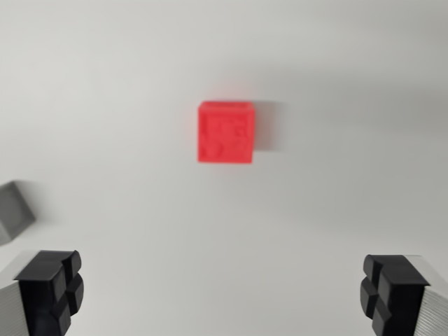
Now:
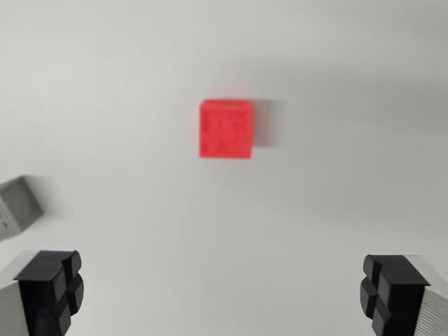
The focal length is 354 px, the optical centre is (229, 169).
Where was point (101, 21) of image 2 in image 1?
[94, 19]
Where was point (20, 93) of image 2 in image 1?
[10, 95]
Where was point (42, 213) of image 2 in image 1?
[33, 219]
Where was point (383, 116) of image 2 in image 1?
[390, 119]
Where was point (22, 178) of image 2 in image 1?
[13, 183]
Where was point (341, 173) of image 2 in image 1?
[345, 178]
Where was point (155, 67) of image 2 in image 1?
[152, 68]
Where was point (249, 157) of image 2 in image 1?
[250, 162]
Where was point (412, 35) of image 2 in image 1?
[420, 34]
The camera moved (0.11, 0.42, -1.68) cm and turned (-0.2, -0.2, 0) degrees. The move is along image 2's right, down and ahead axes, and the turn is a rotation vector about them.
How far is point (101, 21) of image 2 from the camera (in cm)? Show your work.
Same point in image 1: (94, 19)
Lens distortion: small
Corrected for the turn = (94, 19) rotated by (0.2, 0.2, 0) degrees = (95, 18)
Disparity in x = 95 - 101 = -6 px, too small to triangulate
Estimated depth ≈ 37.8 cm
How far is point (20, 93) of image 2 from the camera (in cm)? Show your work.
Same point in image 1: (10, 95)
Lens distortion: small
Corrected for the turn = (10, 95) rotated by (0.2, 0.2, 0) degrees = (12, 94)
Disparity in x = 12 - 20 = -8 px, too small to triangulate
Estimated depth ≈ 39.9 cm
